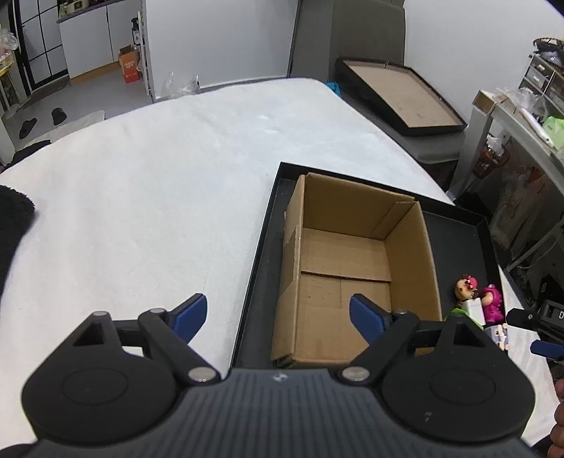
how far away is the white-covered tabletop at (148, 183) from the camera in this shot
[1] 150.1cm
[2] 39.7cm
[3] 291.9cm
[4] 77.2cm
2
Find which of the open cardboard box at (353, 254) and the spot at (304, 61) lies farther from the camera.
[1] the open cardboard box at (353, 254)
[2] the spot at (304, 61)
2
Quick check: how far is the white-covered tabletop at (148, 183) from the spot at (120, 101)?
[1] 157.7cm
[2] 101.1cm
1
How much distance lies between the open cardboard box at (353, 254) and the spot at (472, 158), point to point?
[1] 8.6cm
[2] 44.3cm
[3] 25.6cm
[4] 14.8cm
2
